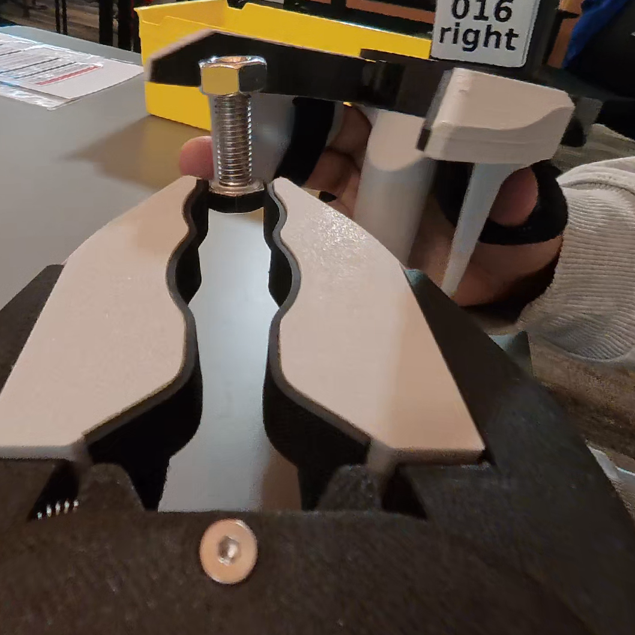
Is it the case that point (x=326, y=631) is closer to the camera than point (x=251, y=194)? Answer yes or no. yes
what depth is the yellow bin at (x=284, y=26) at about 0.540 metres
The nut at (x=233, y=193) is less than 0.2 metres from camera, true? Answer yes or no. yes
Estimate the depth separation of point (x=44, y=185) relative to point (x=157, y=72). about 0.207 metres
How long would a straight line from the nut at (x=233, y=193) to the silver hex bolt at (x=231, y=132) be? about 0.016 metres
How far from the camera would you say the silver hex bolt at (x=231, y=132) is? about 0.116 metres
How far from the camera would you say point (x=429, y=296) is? about 0.093 metres
Point (x=209, y=381) is how far from the camera? about 0.229 metres
